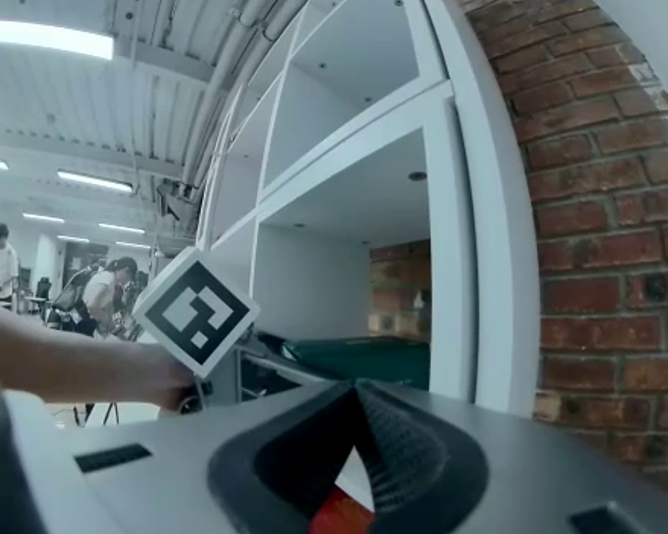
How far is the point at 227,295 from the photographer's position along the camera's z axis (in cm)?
15.0

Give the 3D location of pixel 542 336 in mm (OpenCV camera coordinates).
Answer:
(308, 105, 257)

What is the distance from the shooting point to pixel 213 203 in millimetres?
650

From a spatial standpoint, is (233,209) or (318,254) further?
(233,209)

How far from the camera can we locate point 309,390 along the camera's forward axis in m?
0.093

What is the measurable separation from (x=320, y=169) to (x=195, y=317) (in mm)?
158

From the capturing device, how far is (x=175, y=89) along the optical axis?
155.3 cm

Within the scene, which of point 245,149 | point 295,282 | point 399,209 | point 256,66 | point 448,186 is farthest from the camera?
point 256,66

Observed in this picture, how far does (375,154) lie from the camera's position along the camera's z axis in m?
0.150

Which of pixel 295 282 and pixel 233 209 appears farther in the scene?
pixel 233 209

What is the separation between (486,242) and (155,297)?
0.187 m

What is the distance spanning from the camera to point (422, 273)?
0.442 meters

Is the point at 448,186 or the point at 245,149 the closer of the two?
the point at 448,186

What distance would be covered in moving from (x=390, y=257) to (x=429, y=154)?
407 millimetres

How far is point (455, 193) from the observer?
0.099 m

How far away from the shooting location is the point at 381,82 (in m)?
0.394

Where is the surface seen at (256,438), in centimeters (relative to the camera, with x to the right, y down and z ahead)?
(-2.2, 4.8, 5.5)

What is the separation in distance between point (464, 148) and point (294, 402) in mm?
145

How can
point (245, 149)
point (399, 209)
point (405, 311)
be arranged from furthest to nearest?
point (245, 149) → point (405, 311) → point (399, 209)

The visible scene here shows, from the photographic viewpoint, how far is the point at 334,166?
0.602 ft

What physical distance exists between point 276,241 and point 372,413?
0.906 ft

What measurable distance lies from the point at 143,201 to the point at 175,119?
2216 mm

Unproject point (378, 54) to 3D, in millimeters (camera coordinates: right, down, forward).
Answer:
(74, -393, 328)
